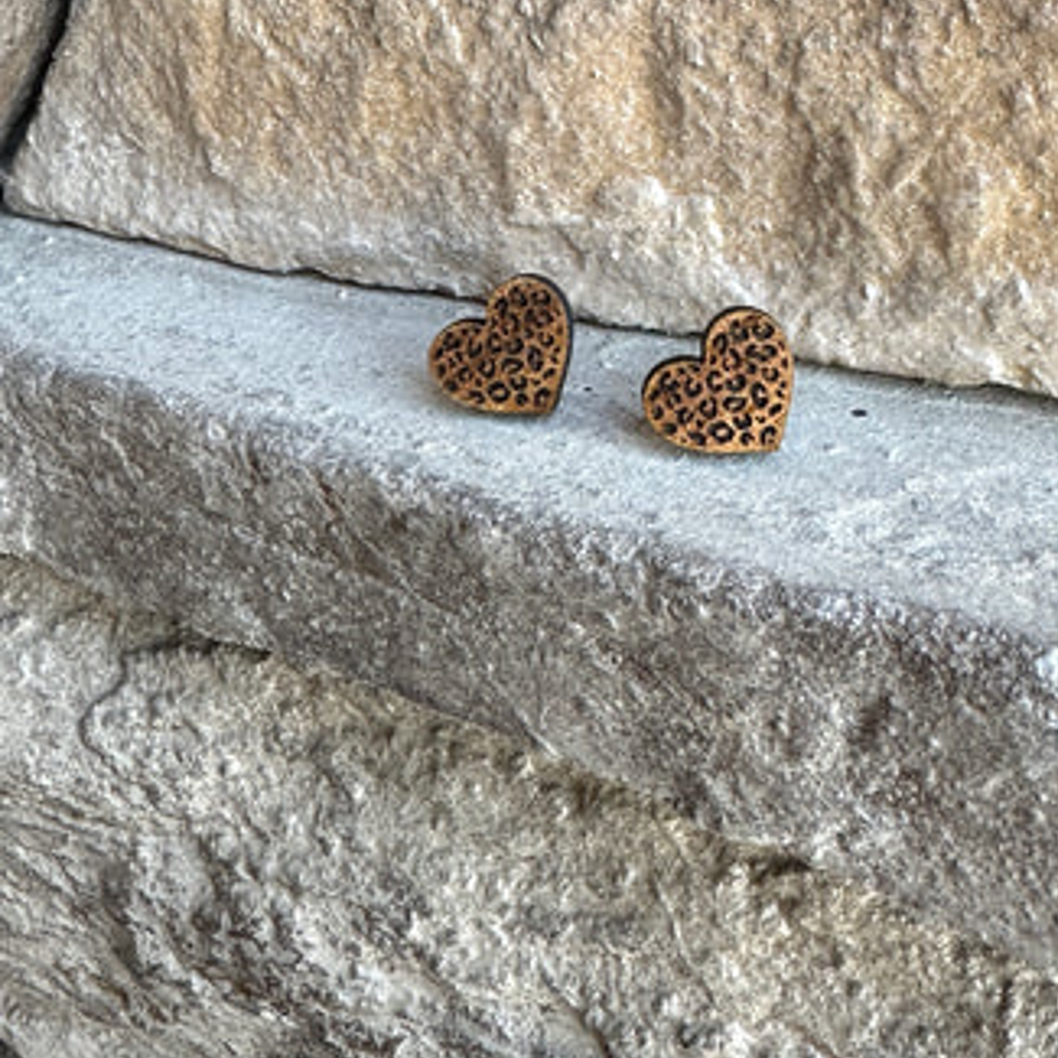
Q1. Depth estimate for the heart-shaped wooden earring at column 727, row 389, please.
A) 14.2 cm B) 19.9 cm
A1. B

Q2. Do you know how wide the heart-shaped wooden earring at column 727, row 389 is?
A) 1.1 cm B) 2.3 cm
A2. A

